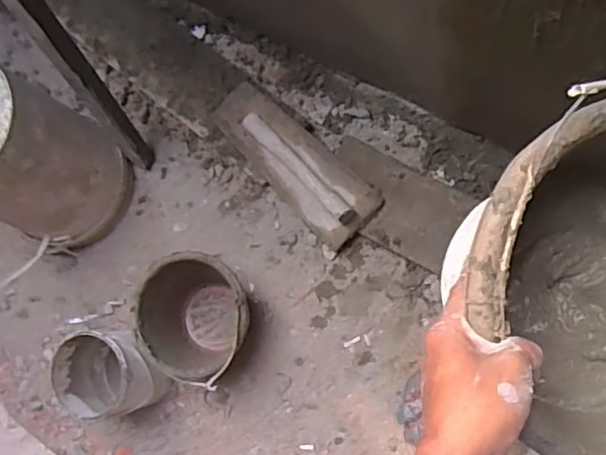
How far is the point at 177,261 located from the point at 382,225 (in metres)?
0.417

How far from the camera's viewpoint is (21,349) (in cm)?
146.0

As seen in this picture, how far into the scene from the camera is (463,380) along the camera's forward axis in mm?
318

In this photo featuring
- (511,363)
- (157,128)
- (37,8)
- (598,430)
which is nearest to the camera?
(511,363)

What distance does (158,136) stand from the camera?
143.1cm

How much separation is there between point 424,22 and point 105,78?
805 mm

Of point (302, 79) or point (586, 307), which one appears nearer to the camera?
point (586, 307)

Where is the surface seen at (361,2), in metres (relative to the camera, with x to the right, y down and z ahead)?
(0.099, -0.349, 1.025)

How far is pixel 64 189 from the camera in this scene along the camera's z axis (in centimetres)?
127.0

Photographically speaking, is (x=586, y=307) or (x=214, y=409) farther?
(x=214, y=409)

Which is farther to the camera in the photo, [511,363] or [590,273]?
[590,273]

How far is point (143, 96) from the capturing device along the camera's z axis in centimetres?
144.6

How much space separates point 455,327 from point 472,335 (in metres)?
0.011

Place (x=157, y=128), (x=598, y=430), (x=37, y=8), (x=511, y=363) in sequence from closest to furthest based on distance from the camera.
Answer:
(x=511, y=363) < (x=598, y=430) < (x=37, y=8) < (x=157, y=128)

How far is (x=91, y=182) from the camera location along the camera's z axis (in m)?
1.312

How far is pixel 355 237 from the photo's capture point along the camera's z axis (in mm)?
1268

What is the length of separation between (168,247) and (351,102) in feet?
1.693

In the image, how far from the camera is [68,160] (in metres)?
1.239

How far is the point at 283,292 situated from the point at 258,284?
0.185ft

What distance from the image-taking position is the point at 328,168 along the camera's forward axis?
1281 millimetres

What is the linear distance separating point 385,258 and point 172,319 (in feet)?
1.522

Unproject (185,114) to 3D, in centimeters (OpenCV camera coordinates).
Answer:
(-25.0, -23.4, 141.4)

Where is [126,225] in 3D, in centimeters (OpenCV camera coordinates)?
(-38.7, 0.5, 140.3)
